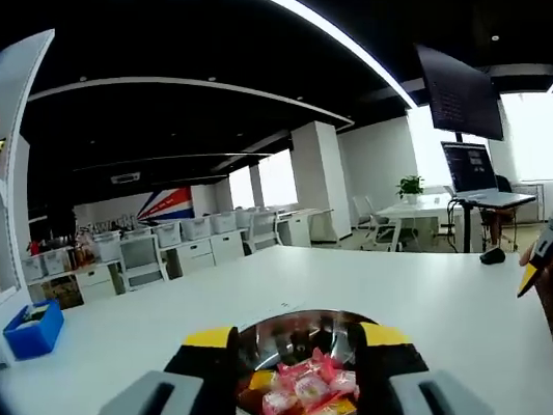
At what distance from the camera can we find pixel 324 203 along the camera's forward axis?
4262 mm

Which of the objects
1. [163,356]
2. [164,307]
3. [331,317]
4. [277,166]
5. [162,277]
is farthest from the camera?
[277,166]

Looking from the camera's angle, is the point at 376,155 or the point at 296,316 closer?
the point at 296,316

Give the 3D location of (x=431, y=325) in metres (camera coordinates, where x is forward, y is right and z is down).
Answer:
(0.275, 0.273, 0.208)

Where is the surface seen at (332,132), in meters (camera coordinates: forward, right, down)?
(4.475, 1.192, -1.659)

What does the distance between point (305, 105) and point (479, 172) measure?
3296 millimetres

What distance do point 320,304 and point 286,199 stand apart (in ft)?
16.122

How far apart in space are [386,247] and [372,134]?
3317 millimetres

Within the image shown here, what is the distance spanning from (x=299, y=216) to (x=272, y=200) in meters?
2.552

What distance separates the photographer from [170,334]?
1.336ft

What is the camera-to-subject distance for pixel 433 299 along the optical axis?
1.157 ft

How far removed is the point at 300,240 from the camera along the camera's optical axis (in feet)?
10.476

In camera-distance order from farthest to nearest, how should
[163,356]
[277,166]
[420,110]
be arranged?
[277,166], [420,110], [163,356]

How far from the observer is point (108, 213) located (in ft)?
17.964

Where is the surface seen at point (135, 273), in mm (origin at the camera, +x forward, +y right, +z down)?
(1744, -1397, 607)

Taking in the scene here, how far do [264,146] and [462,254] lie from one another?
535.3 centimetres

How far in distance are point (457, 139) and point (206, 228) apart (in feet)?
7.796

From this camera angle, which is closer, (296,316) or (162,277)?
(296,316)

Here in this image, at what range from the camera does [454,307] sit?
0.952ft

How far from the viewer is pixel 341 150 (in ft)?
16.893

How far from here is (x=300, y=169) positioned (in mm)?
4626

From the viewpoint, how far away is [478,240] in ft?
5.491

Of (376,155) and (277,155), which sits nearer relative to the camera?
(376,155)
